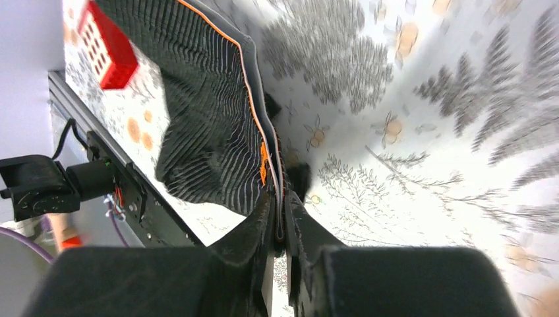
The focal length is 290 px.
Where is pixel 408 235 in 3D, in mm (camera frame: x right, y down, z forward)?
(94, 55, 212)

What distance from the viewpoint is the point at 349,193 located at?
0.234m

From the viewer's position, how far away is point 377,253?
3.4 cm

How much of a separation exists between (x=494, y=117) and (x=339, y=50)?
110 mm

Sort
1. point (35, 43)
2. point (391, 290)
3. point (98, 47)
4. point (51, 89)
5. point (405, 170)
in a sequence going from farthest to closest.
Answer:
point (51, 89) → point (35, 43) → point (98, 47) → point (405, 170) → point (391, 290)

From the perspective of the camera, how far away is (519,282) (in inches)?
6.93

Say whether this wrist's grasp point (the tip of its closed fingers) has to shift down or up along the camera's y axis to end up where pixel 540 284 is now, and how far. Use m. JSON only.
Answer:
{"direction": "down", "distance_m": 0.056}

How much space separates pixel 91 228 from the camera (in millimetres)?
672

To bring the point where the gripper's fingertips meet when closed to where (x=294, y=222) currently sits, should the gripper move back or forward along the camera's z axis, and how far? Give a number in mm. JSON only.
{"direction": "back", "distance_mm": 51}

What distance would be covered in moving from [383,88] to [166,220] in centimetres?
37.0

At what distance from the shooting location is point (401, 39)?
185 millimetres

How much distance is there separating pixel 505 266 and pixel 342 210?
11.3 centimetres

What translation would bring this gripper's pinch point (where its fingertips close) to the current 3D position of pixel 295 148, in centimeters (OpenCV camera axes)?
(1.3, -3.0, 10.7)

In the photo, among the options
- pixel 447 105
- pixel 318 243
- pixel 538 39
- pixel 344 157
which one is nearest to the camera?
pixel 318 243

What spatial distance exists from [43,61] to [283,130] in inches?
24.93

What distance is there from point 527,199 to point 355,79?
12.9 centimetres

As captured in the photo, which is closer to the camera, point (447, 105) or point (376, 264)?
point (376, 264)

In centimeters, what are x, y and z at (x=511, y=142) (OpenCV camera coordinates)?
(13.2, -1.1, 16.3)

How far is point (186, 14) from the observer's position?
230 millimetres

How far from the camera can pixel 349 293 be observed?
31 millimetres

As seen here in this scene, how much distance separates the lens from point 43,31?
0.566 m

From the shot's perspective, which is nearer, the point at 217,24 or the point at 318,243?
the point at 318,243

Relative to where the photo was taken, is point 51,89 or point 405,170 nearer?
point 405,170

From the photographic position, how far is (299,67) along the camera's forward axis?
0.235 m

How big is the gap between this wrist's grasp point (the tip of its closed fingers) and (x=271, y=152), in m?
0.024

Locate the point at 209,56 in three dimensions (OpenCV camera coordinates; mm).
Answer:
(-59, -86, 232)

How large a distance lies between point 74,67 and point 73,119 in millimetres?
112
